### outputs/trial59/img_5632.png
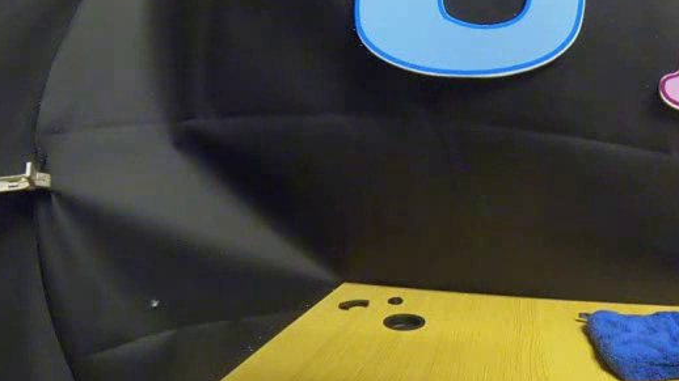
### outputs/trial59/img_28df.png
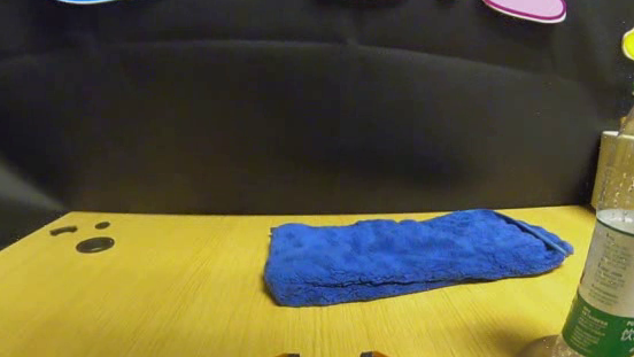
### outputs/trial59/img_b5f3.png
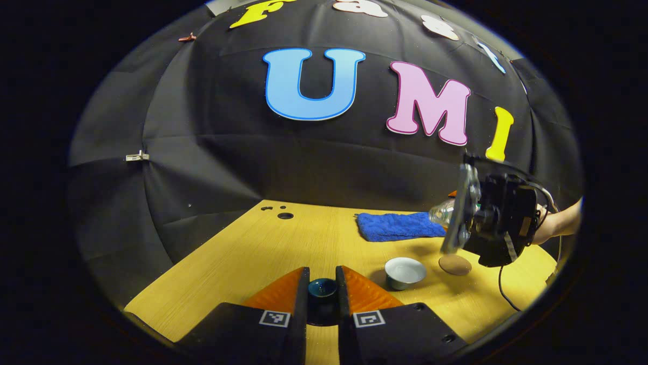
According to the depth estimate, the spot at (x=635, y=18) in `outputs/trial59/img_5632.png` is 14.1 cm from the camera.
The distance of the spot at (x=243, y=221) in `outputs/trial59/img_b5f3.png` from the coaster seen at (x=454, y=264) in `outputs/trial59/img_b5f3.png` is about 21.3 cm.
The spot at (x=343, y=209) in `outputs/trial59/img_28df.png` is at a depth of 17.6 cm.
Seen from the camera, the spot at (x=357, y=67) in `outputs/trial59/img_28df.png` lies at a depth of 14.4 cm.
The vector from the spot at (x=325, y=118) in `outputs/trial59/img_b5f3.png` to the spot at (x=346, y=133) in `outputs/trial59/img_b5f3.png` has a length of 3.1 cm.
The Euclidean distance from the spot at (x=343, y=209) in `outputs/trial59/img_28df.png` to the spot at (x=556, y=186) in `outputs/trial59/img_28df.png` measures 12.3 cm.
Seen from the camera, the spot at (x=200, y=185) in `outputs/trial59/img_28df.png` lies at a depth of 16.7 cm.
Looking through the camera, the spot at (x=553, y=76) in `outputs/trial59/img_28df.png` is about 14.8 cm away.
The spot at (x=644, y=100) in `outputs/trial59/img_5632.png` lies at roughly 14.5 cm from the camera.
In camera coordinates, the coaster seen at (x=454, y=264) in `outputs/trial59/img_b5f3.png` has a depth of 9.9 cm.
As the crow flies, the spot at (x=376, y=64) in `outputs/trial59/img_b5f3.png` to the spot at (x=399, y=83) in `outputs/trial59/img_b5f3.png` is 3.8 cm.
